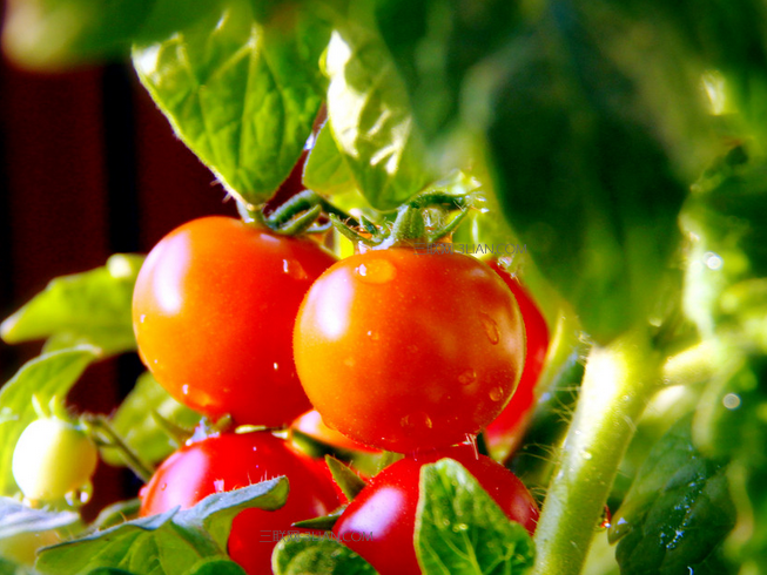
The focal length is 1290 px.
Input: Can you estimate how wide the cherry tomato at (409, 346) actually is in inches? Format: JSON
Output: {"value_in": 1.2}
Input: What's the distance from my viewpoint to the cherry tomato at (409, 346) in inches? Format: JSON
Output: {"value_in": 6.6}
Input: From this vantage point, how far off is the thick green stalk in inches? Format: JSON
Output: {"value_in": 6.7}
